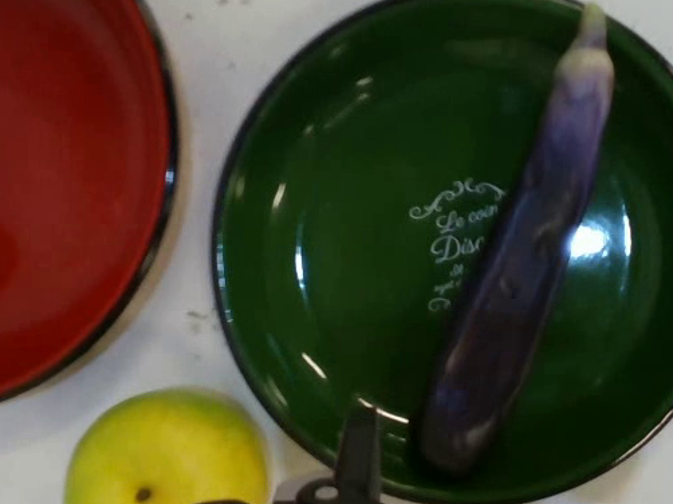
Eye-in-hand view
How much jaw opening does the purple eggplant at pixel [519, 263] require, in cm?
3.3 cm

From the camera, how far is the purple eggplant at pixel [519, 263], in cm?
33.8 cm

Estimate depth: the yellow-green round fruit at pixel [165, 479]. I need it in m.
0.327 m

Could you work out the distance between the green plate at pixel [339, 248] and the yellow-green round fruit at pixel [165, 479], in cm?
12.8 cm

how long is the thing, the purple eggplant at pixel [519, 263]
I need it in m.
0.197 m

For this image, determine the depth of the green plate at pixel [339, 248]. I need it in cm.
38.3 cm

